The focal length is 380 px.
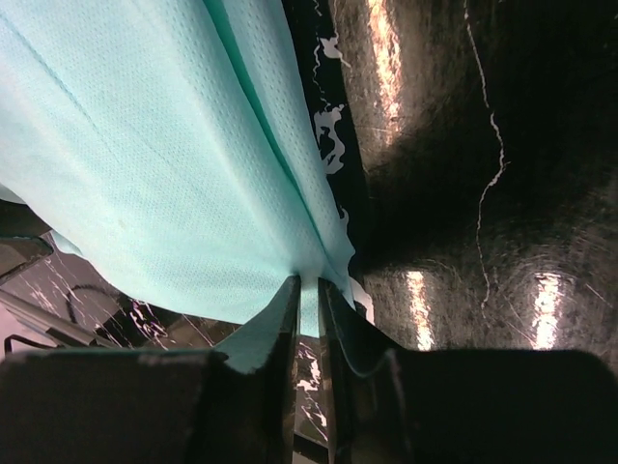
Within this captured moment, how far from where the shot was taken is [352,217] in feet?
0.414

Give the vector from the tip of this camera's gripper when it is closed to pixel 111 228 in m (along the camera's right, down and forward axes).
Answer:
(-0.087, -0.023, 0.017)

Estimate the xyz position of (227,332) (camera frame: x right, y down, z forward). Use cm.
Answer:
(-5.3, 6.0, 23.6)

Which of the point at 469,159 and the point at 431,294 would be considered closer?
the point at 469,159

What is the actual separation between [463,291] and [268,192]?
0.069 m

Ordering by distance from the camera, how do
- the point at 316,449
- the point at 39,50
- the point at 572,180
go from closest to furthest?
the point at 572,180 < the point at 39,50 < the point at 316,449

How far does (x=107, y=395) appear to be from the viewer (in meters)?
0.032

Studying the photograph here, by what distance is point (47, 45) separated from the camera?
114 millimetres

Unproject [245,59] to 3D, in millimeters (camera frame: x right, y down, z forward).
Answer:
(-17, -45, 96)

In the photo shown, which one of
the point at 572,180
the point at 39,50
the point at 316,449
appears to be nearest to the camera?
the point at 572,180

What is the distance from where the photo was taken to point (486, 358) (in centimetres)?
3.4

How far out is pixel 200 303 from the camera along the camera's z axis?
175mm

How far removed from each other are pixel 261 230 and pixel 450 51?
0.075 metres

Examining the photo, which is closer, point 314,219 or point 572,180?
point 572,180

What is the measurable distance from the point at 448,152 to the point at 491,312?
2.24 inches

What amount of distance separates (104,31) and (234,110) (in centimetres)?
4.3

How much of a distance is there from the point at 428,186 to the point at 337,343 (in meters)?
0.050

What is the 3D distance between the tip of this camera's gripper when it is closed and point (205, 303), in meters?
0.055

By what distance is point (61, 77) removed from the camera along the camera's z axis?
121 millimetres

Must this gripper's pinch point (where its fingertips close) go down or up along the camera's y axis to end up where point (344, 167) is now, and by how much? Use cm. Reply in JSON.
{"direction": "up", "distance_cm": 4.0}

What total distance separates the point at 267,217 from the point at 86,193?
0.301 ft

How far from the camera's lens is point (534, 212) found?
3.71 inches

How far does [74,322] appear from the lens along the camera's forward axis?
464mm

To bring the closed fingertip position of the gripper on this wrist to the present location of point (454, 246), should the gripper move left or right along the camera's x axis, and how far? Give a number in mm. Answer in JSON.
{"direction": "right", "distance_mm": 44}

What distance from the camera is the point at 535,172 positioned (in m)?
0.089

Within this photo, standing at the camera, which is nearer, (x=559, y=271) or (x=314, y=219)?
(x=559, y=271)

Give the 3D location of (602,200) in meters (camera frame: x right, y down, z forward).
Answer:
(0.066, -0.008, 0.085)
